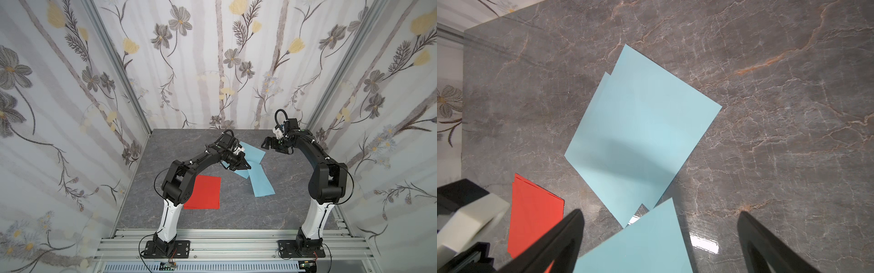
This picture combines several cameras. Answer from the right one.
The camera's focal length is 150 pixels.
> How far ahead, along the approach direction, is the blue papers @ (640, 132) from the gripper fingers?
6.6 inches.
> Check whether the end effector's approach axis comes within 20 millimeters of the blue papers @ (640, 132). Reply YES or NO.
NO.
